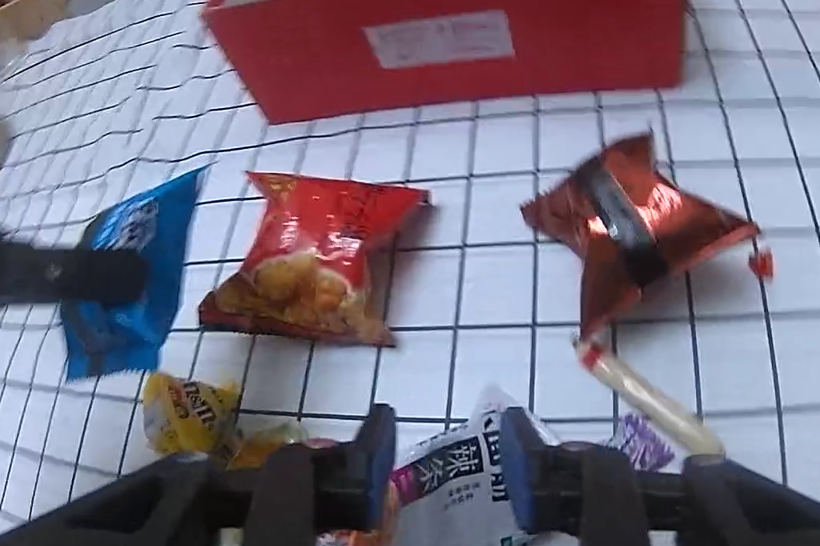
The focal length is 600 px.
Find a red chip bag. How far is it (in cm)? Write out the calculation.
Pixel: (303, 282)
Edge pixels: (304, 337), (322, 178)
Apparent size = √((322 - 304)² + (337 - 178)²) = 160 px
Actual size ≈ 7.9 cm
Distance = focal length · actual size / apparent size = 600 · 7.9 / 160 = 29.6 cm
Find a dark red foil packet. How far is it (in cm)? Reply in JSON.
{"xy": [637, 231], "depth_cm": 23.7}
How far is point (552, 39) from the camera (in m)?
0.31
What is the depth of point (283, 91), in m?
0.37
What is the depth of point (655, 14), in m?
0.28
